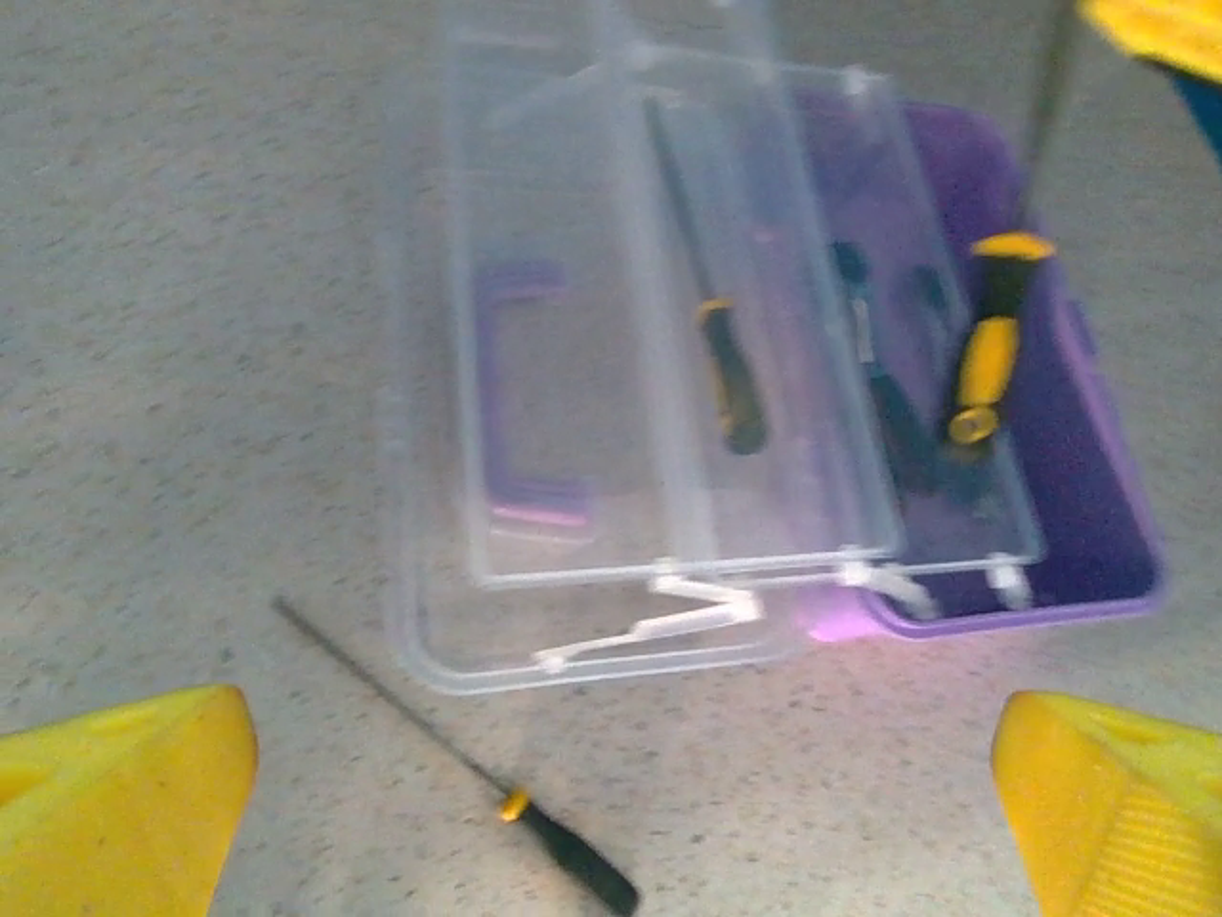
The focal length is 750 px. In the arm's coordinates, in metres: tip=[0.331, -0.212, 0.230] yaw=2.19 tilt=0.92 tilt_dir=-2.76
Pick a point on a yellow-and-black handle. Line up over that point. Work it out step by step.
Yellow-and-black handle: at (566, 845)
Going straight down, the gripper lands at: (461, 761)
Offset right in the picture ≈ 0.039 m
Offset up in the picture ≈ -0.029 m
Picture right, in the arm's axes = (cos(yaw), sin(yaw)) = (cos(2.19), sin(2.19)) = (-0.580, 0.814)
Picture up, in the arm's axes = (-sin(yaw), cos(yaw)) = (-0.814, -0.580)
Move = offset right · picture right + offset up · picture up = 0.039 · (-0.580, 0.814) + (-0.029) · (-0.814, -0.580) = (0.001, 0.049) m
Goal = tip + move = (0.331, -0.212) + (0.001, 0.049) = (0.332, -0.163) m
Distance to move = √(0.001² + 0.049²) = 0.049 m
Lined up before the move (within 0.02 m)? 0.049 ≥ 0.02, so no
